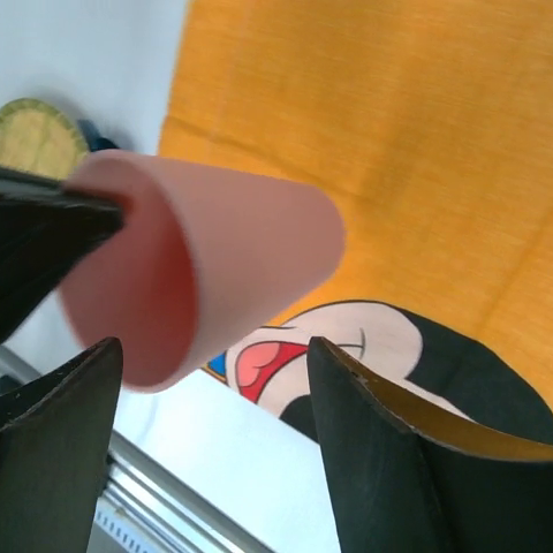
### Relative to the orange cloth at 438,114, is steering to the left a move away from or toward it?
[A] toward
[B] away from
[B]

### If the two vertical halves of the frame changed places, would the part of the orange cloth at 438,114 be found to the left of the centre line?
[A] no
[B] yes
[B]

